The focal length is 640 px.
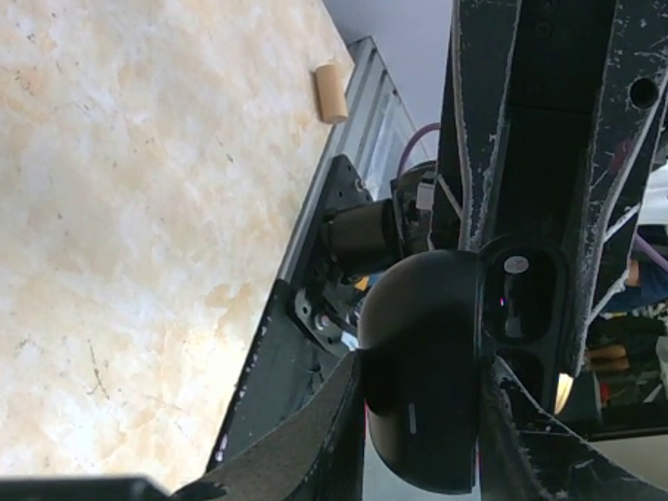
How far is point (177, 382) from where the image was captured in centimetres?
38.8

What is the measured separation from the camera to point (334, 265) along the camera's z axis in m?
0.553

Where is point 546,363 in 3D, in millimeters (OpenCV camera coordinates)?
(52, 28, 151)

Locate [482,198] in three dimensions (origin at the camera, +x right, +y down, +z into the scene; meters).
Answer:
(0.042, -0.015, 0.178)

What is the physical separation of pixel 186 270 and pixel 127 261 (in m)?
0.047

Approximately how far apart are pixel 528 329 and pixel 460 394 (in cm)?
3.8

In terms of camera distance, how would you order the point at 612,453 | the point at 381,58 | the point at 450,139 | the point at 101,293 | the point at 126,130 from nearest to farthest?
the point at 450,139 < the point at 101,293 < the point at 126,130 < the point at 381,58 < the point at 612,453

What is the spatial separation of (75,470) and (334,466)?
273 millimetres

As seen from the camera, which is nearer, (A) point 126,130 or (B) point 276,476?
(B) point 276,476

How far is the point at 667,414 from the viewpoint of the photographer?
13.618ft

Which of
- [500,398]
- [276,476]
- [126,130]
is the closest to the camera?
[276,476]

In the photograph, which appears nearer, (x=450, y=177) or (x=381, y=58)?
(x=450, y=177)

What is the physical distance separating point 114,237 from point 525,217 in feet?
0.855

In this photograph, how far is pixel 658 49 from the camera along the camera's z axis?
17.1 cm

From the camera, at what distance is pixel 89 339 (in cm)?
34.3

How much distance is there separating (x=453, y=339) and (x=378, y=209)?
1.368ft

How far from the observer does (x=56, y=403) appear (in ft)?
1.047

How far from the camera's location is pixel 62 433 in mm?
317

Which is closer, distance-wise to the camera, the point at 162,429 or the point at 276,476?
the point at 276,476

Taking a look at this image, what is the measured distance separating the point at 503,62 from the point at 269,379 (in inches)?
13.02

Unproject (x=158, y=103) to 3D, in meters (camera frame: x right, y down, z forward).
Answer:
(-0.109, -0.092, 0.429)

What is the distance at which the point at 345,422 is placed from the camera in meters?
0.101

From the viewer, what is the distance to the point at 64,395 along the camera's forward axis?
1.060 ft
